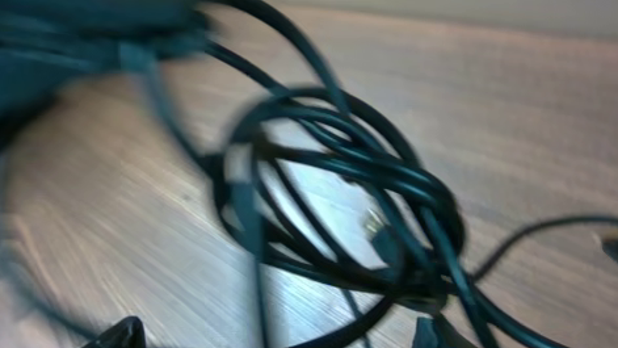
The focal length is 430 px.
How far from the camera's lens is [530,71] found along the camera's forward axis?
46.8 cm

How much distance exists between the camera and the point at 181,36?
105 mm

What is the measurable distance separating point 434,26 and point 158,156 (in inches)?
17.26

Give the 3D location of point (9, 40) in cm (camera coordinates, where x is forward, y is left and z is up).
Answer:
(10.0, 7.3, 3.3)

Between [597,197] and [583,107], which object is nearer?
[597,197]

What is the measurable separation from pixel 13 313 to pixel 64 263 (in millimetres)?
106

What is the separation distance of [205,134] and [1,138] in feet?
1.662

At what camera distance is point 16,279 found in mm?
638

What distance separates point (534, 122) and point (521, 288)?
17.0cm

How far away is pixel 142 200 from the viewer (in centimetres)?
61.3

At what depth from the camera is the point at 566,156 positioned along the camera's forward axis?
40.6cm

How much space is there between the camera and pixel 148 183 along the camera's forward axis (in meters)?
0.626

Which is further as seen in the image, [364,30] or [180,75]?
[180,75]

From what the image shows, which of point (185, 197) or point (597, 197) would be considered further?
point (185, 197)

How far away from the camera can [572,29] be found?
46.8 cm

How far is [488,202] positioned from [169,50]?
37.3 centimetres

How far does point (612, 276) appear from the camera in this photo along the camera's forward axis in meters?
0.342

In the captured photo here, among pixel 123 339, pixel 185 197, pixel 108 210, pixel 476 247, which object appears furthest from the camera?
pixel 108 210

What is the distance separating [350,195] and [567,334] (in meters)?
0.231

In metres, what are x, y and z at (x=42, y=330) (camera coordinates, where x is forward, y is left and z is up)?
(0.557, 0.368, -0.216)

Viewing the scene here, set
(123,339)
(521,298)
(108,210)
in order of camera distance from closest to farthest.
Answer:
(123,339) → (521,298) → (108,210)

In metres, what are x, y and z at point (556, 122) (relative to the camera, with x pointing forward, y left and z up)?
(0.426, -0.240, 0.049)

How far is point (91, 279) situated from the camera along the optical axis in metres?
0.570
